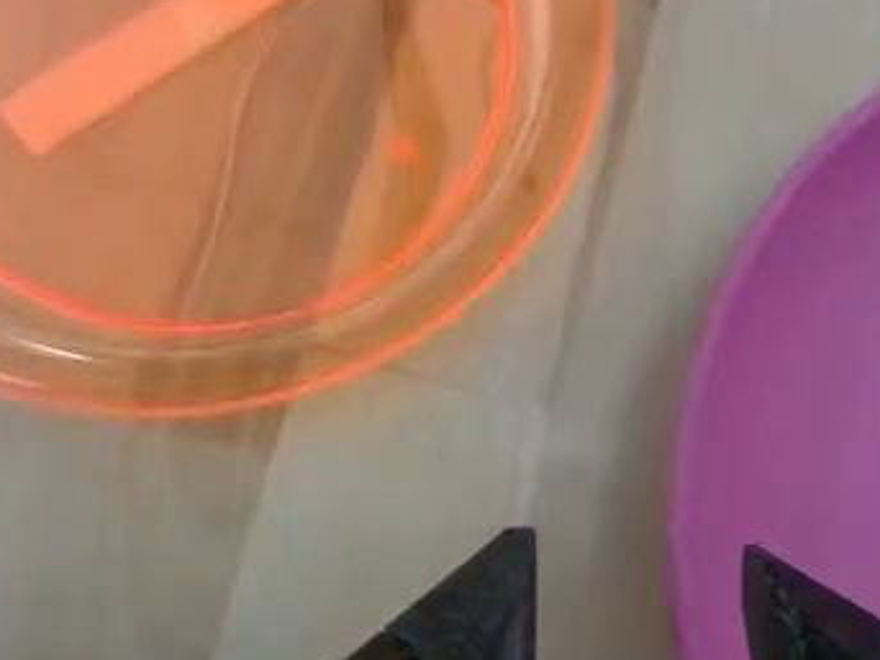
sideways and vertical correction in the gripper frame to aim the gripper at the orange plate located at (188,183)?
7.8 cm to the left and 4.2 cm up
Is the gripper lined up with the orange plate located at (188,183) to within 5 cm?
no
